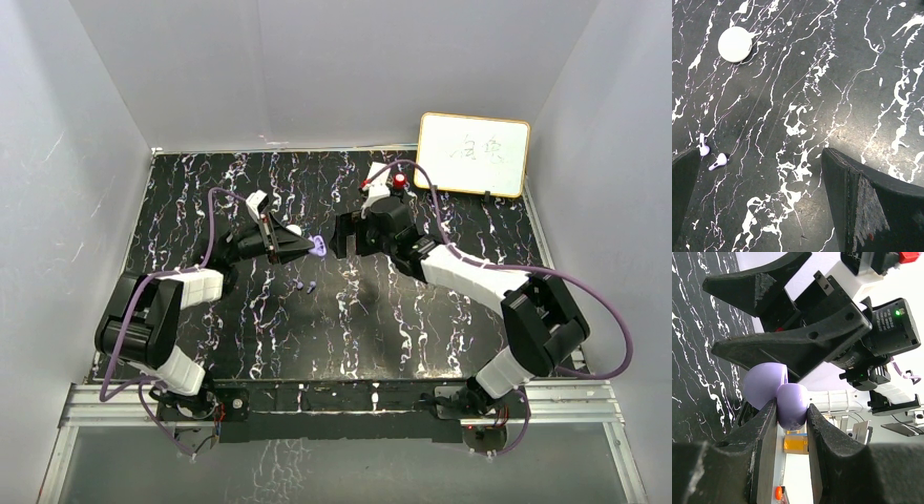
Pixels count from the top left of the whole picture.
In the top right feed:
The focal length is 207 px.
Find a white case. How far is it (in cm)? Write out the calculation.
Pixel: (735, 43)
Opposite edges: (727, 60), (743, 28)
Span in the image = sqrt((743 - 727)^2 + (60 - 28)^2) = 36 px
Real span: about 4.9 cm
Distance = focal length * real span / span in the image = 207 * 4.9 / 36 = 28.2 cm
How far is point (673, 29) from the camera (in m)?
0.347
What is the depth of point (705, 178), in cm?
29.8
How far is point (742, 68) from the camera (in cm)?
29.7
